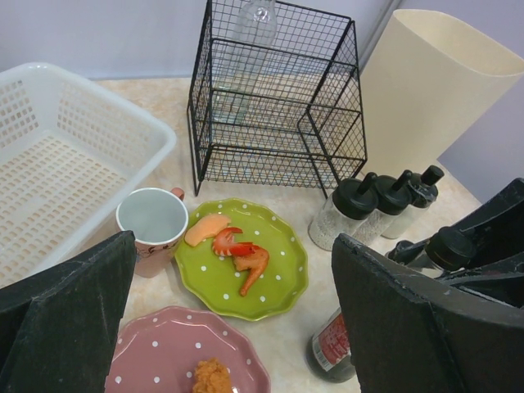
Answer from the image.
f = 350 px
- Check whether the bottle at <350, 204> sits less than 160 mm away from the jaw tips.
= No.
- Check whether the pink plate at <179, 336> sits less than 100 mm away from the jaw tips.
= No.
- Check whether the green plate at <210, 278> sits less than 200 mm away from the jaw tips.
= No.
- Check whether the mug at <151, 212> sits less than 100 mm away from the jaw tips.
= No.
